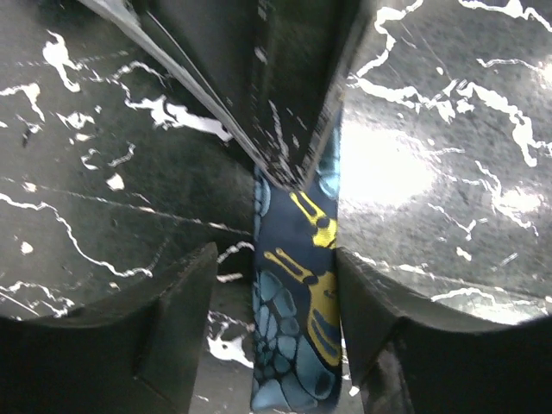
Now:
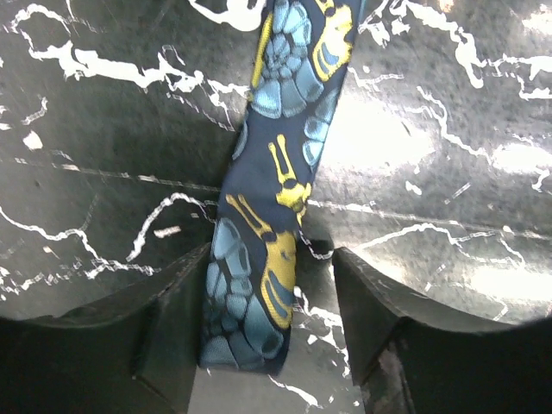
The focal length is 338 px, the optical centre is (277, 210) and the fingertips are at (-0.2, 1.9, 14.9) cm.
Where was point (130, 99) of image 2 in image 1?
[211, 151]
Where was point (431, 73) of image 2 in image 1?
[490, 150]
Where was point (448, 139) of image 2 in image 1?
[501, 211]
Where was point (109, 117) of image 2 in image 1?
[190, 166]
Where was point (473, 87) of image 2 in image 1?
[527, 165]
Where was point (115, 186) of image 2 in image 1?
[186, 230]
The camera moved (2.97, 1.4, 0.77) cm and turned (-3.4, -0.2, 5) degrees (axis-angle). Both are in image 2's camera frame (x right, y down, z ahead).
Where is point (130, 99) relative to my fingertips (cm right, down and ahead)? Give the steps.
In image 1: (211, 151)
Lens distortion: small
Corrected for the turn = (211, 151) rotated by (3.4, 0.2, -5) degrees = (206, 136)
Disparity in x = 206 - 130 = 76 px
Pixels from centre = 206 - 277 = -71 px
Depth = (focal length × move right - pixels from centre × move ahead) / disparity = (338 × 2.97 - (-71) × 0.77) / 76 = (1003.86 - (-54.67)) / 76 = 1058.53 / 76 = 13.9 cm
Right of the camera = (x - centre x) × depth / focal length = (130 - 277) × 13.9 / 338 = -6.0 cm
Down from the camera = (y - centre y) × depth / focal length = (99 - 210) × 13.9 / 338 = -4.6 cm
Offset = (right, down, depth) - fingertips = (-6.0, -4.6, 13.9) - (-0.2, 1.9, 14.9) = (-5.8, -6.5, -1.0) cm
Would the fingertips close on that exact spot? no
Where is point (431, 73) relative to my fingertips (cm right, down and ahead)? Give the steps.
In image 1: (490, 150)
Lens distortion: small
Corrected for the turn = (490, 150) rotated by (3.4, 0.2, -5) degrees = (488, 110)
Disparity in x = 488 - 431 = 57 px
Pixels from centre = 488 - 277 = 211 px
Depth = (focal length × move right - pixels from centre × move ahead) / disparity = (338 × 2.97 - 211 × 0.77) / 57 = (1003.86 - 162.47) / 57 = 841.39 / 57 = 14.8 cm
Right of the camera = (x - centre x) × depth / focal length = (431 - 277) × 14.8 / 338 = 6.7 cm
Down from the camera = (y - centre y) × depth / focal length = (73 - 210) × 14.8 / 338 = -6.0 cm
Offset = (right, down, depth) - fingertips = (6.7, -6.0, 14.8) - (-0.2, 1.9, 14.9) = (6.9, -7.9, -0.1) cm
Would the fingertips close on that exact spot? no
